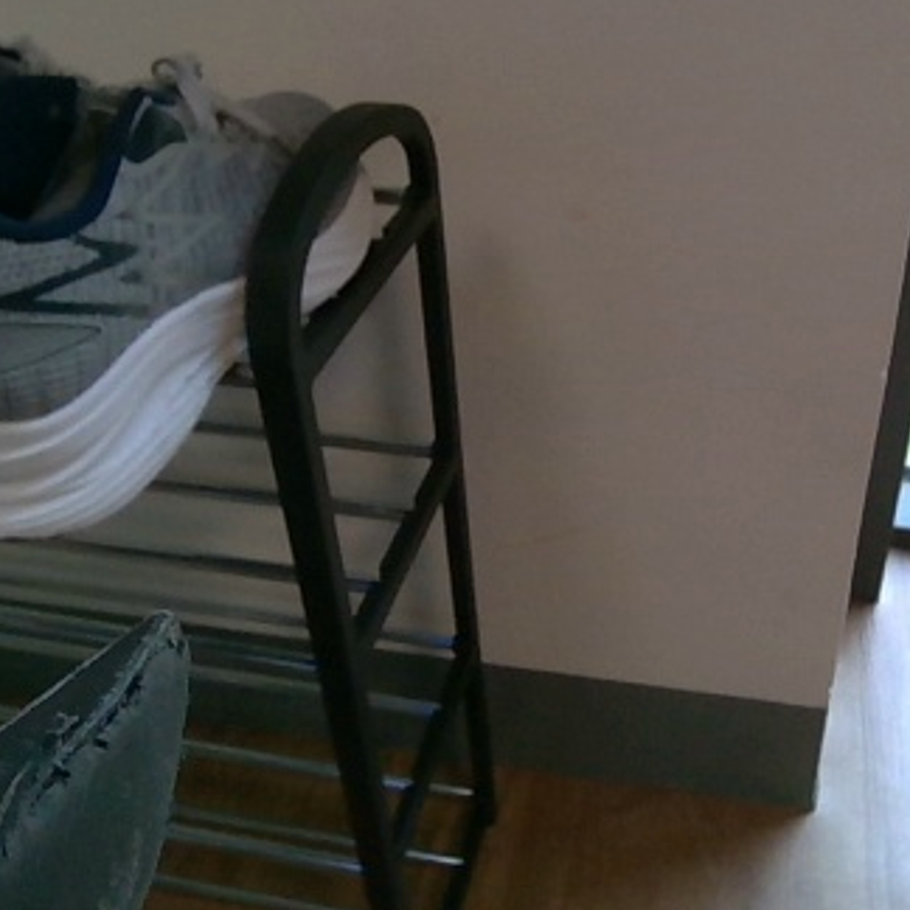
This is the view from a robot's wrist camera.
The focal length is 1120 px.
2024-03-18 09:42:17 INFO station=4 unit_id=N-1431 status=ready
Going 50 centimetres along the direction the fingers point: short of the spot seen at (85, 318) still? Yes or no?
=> No
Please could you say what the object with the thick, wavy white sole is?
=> A sneaker
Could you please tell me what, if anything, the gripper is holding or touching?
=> Nothing that can be seen
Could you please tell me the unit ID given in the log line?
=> N-1431
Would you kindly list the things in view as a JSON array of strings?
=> ["sneaker", "rack", "wall", "baseboard", "wooden floor", "worn grey-green pointed piece at the lower left"]
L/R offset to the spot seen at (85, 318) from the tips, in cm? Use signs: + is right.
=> -16.4
